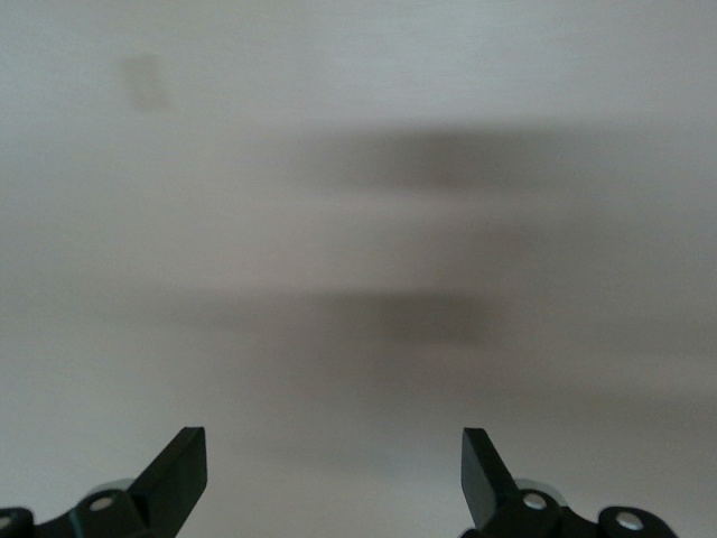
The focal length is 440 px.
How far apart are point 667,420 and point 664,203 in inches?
5.52

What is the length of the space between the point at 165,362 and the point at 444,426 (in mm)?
211

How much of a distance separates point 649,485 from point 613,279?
15.6 cm

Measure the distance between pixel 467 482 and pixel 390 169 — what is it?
162mm

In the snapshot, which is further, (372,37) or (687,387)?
(687,387)

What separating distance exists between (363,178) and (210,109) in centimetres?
9.6

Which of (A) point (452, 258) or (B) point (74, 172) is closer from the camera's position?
(A) point (452, 258)

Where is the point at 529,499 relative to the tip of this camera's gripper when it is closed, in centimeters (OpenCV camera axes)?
(5.1, -0.8, -6.0)

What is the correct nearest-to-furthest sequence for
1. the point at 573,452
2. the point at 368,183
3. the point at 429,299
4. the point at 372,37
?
the point at 372,37, the point at 368,183, the point at 429,299, the point at 573,452

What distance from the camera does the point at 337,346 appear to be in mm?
292

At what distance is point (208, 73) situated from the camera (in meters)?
0.238

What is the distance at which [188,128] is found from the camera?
0.829 feet

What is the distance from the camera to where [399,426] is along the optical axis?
308mm

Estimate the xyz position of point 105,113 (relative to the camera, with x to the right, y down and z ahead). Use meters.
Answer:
(-0.154, -0.096, 0.258)

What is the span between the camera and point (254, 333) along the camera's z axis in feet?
0.985

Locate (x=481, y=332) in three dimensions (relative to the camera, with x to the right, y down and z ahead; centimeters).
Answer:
(7.4, 3.6, 26.8)

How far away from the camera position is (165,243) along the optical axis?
0.938ft

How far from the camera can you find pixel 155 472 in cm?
12.0

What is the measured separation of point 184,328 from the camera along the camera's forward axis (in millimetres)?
310

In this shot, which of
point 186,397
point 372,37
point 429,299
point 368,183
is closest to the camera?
point 372,37

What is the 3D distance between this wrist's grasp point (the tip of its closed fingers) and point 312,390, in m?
0.149

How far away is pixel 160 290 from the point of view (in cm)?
30.1

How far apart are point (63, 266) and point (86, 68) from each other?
5.48 inches

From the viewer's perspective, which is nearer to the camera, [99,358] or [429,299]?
[429,299]

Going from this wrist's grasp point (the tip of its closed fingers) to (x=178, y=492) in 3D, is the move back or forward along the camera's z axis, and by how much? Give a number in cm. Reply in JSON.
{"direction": "back", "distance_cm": 3.5}

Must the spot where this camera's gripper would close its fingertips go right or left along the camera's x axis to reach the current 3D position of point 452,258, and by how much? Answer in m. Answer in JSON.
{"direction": "right", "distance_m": 0.063}

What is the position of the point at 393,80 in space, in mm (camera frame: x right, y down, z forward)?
(16, -100, 223)
